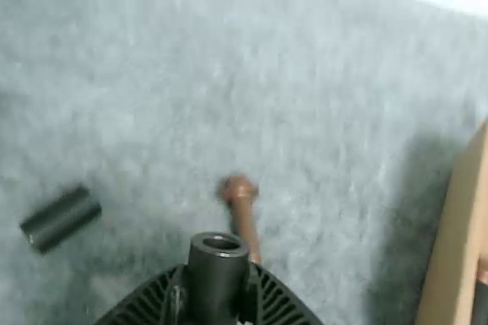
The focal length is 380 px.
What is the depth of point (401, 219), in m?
0.208
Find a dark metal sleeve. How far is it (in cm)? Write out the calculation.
Location: (68, 213)
Opposite edges: (51, 203), (71, 233)
Span in the image = √((71 − 51)² + (233 − 203)²) = 36 px
Actual span ≈ 1.6 cm
Distance from the camera = focal length × actual span / span in the image = 380 × 1.6 / 36 = 16.9 cm
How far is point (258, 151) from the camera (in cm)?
22.5
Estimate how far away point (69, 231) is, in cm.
17.6
